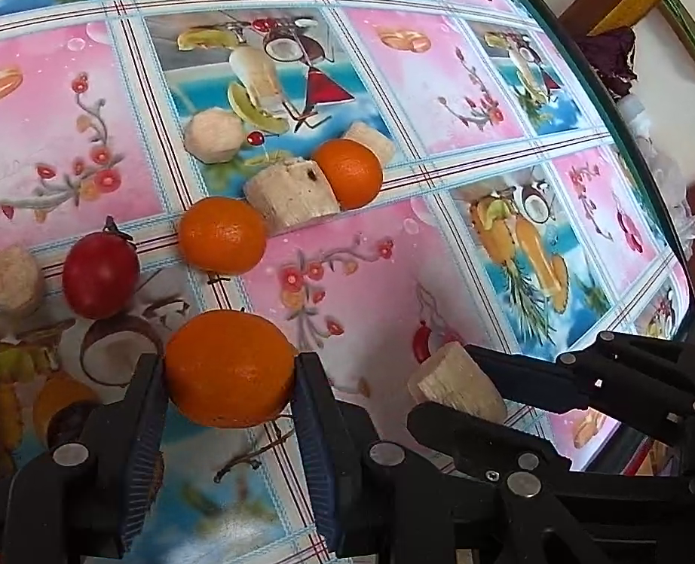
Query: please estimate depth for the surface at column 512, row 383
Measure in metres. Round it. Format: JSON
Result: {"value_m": 0.17}
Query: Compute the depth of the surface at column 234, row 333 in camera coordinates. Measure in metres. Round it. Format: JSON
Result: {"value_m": 0.11}
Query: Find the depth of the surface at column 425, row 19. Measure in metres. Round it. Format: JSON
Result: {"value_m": 0.34}
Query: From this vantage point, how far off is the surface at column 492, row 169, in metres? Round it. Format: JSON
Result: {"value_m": 0.31}
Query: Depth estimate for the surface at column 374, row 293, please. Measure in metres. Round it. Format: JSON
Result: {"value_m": 0.23}
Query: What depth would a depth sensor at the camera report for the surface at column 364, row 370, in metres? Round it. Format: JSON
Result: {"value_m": 0.22}
